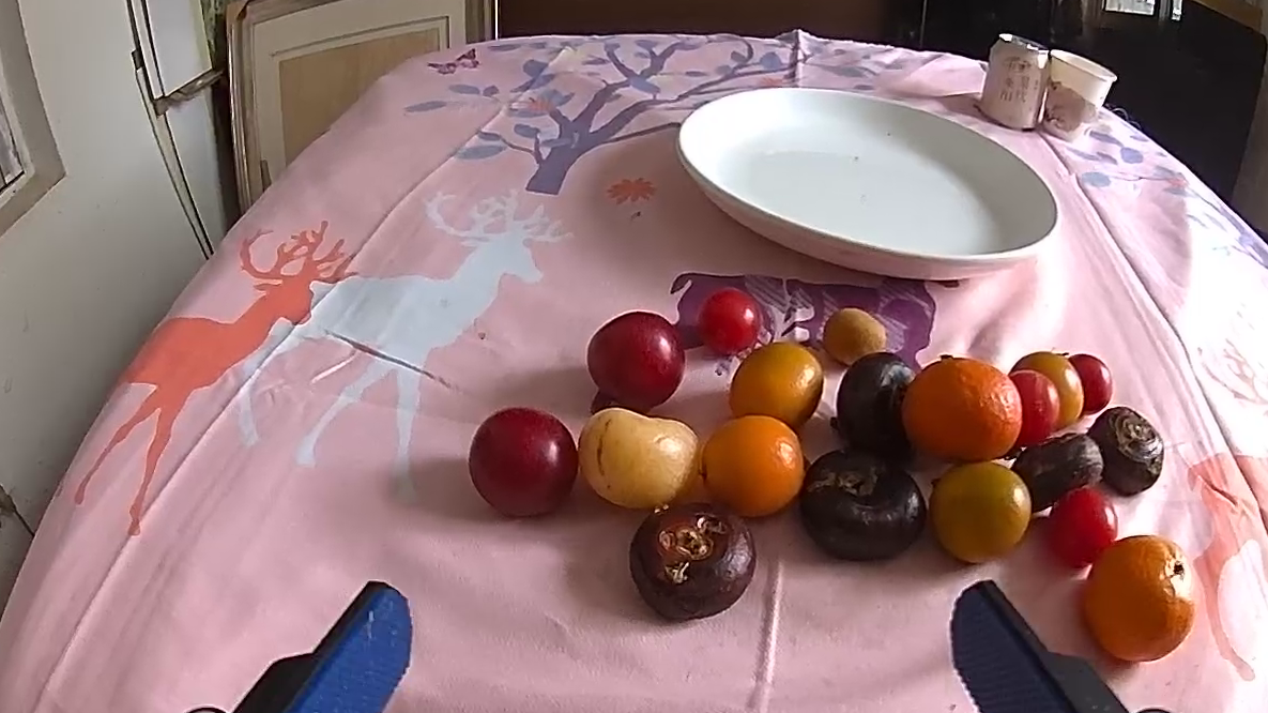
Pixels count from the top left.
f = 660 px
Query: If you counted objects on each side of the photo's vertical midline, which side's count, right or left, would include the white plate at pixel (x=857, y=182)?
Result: right
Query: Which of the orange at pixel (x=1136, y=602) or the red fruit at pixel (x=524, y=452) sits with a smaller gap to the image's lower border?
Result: the orange
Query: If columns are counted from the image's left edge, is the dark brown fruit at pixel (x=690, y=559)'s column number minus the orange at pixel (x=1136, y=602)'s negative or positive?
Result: negative
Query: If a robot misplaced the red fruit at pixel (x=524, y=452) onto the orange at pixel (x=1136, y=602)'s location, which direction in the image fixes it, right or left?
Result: left
